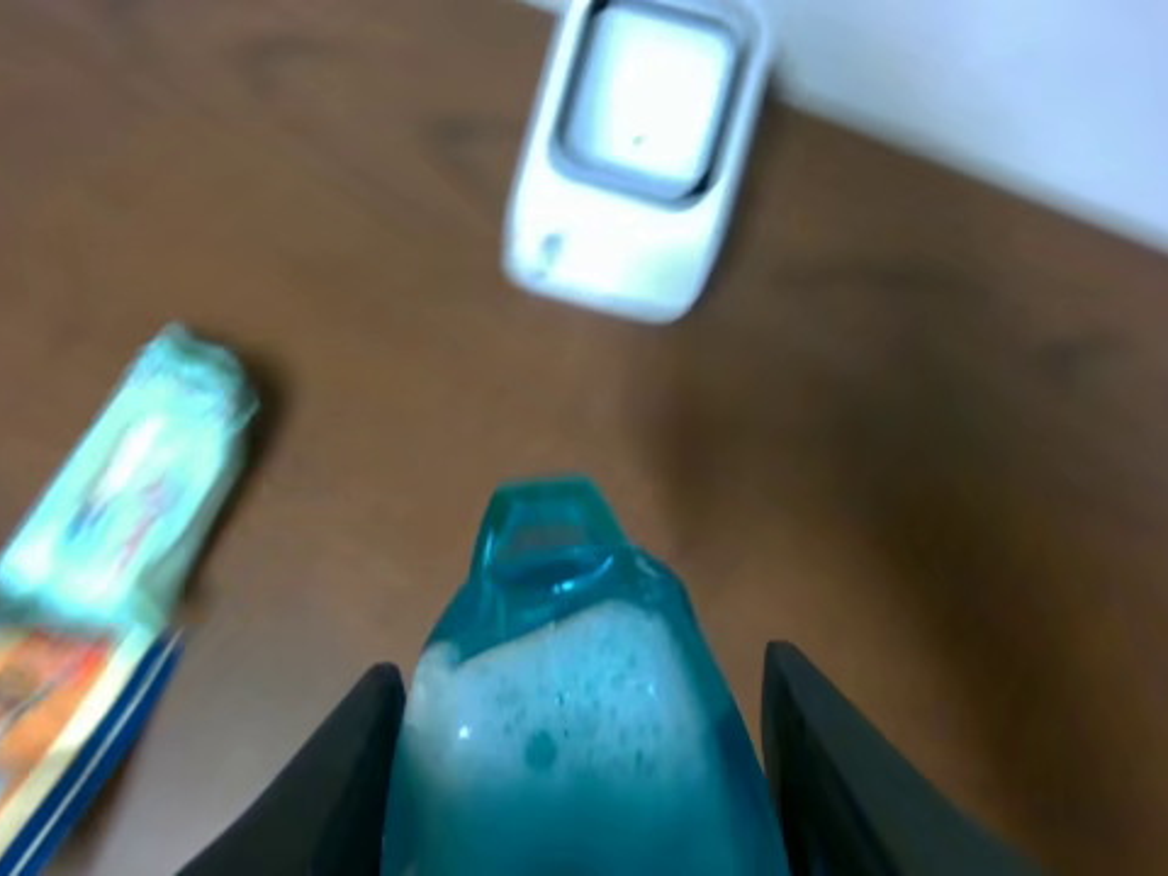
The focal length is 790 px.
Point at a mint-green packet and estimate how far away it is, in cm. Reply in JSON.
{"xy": [91, 570], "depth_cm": 30.2}
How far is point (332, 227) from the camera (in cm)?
38.8
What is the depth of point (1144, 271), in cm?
40.3
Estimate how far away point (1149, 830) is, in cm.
33.2
